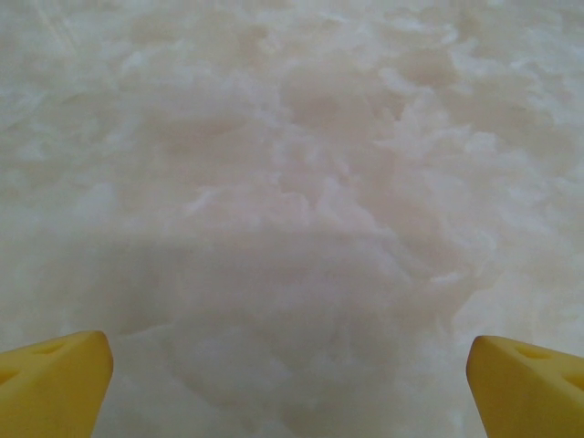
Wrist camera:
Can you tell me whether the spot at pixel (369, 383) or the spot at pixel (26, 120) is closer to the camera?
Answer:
the spot at pixel (369, 383)
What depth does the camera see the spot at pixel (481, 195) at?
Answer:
18.0 centimetres
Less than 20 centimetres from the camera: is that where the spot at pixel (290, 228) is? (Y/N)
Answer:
Y
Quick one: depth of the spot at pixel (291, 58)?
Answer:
21.9 centimetres
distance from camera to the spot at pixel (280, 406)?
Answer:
13.4 centimetres
